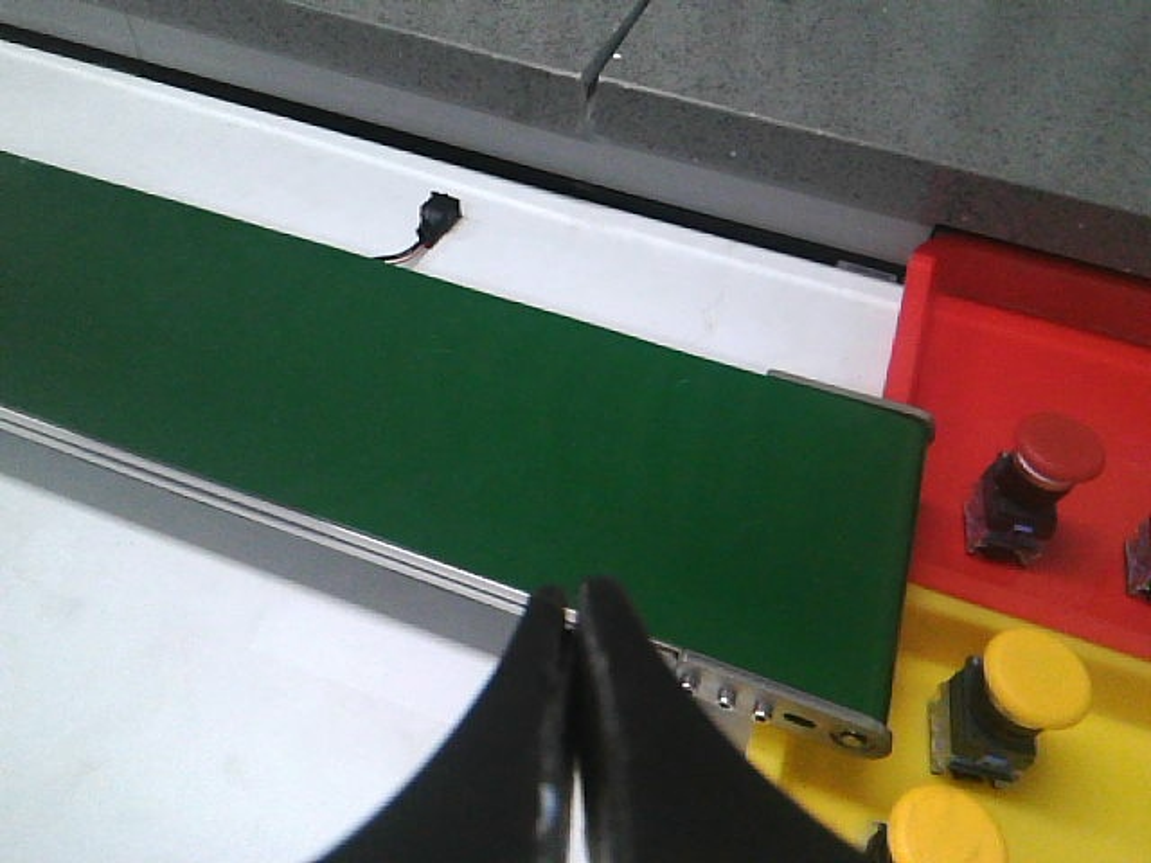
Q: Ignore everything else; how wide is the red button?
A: 36 millimeters
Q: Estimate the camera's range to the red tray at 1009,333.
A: 540 millimeters
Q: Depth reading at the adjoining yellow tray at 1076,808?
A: 364 millimeters
